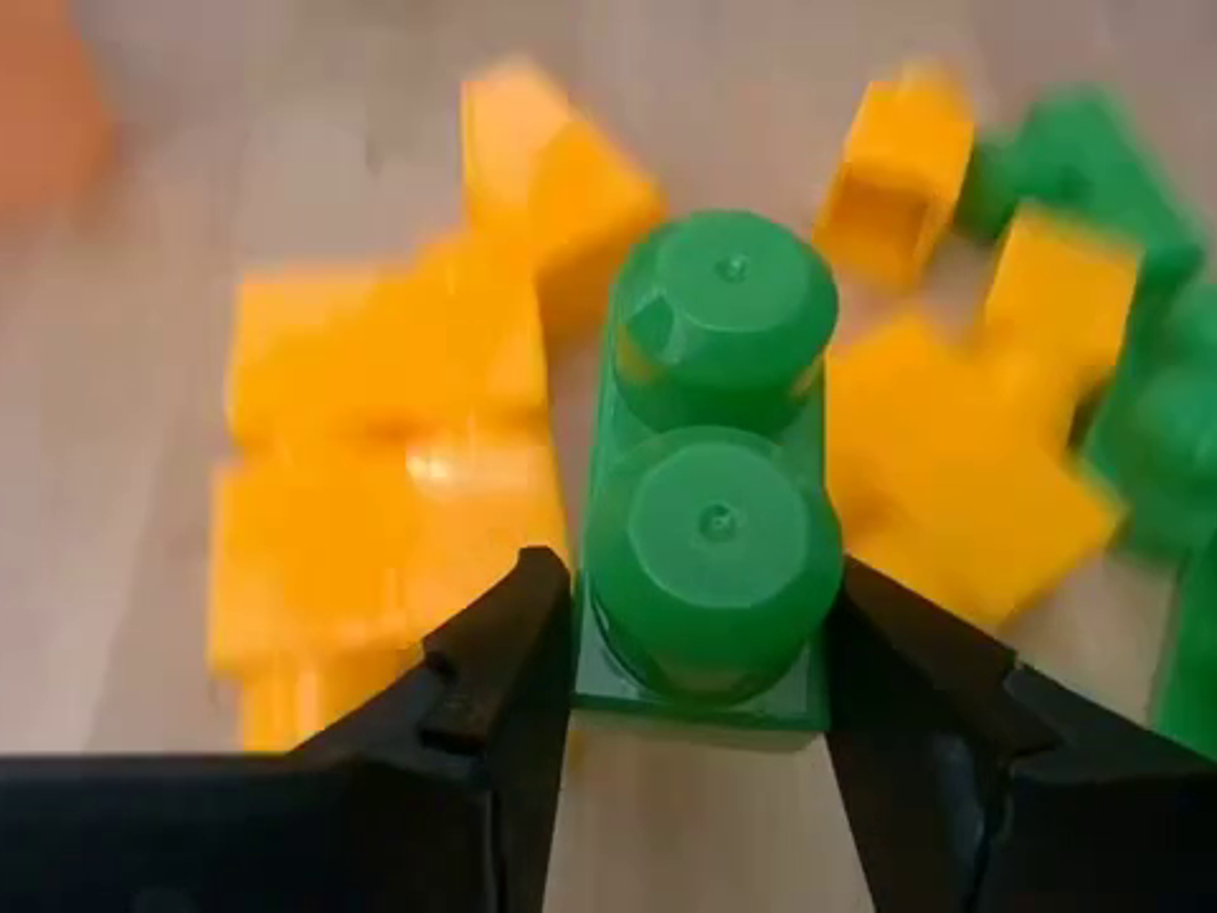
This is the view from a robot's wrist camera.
| the smaller yellow block at (1056, 308) physical width | 1.2 inches. |
| estimated depth of the smaller yellow block at (1056, 308) | 7.2 inches. |
| the green block at (713, 554) distance to camera | 3.0 inches. |
